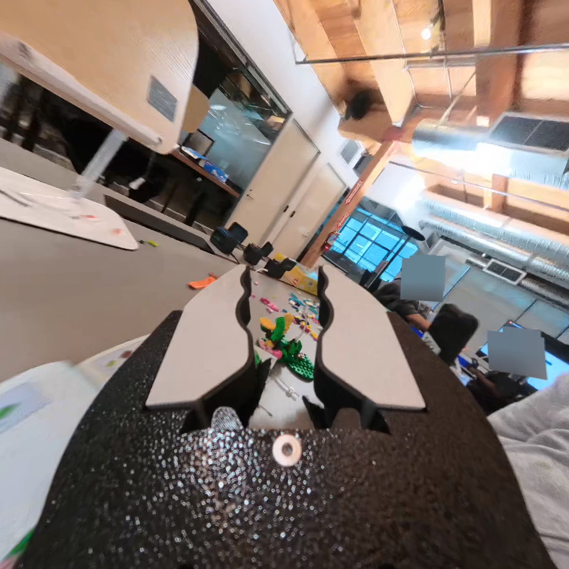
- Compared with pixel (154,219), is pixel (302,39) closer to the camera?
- No
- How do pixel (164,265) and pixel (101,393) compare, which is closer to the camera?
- Pixel (101,393)
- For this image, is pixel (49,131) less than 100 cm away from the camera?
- No
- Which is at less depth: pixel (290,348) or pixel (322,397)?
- Pixel (322,397)
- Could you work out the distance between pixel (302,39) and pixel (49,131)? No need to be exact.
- 342 cm
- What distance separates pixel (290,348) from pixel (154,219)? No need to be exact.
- 48 cm
